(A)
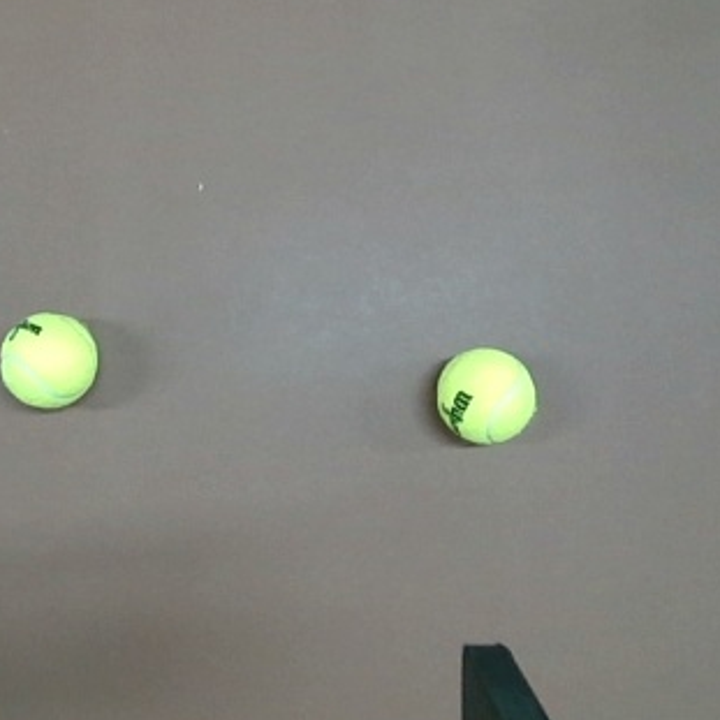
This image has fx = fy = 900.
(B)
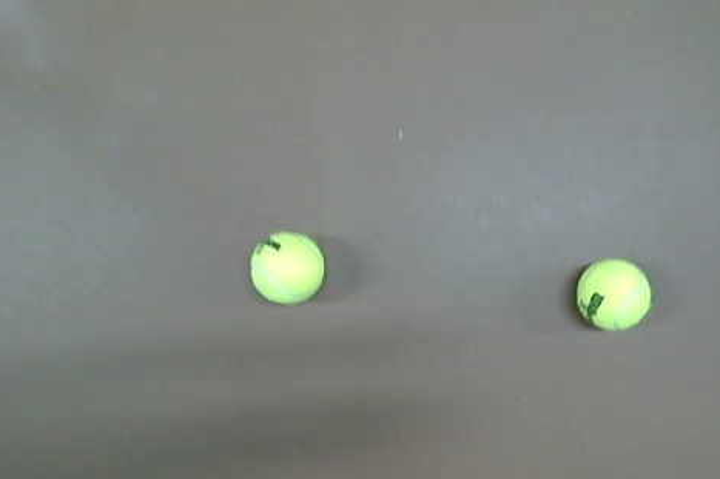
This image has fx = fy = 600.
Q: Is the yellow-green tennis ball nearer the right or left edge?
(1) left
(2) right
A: 2
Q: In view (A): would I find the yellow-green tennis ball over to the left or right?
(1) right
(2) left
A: 2
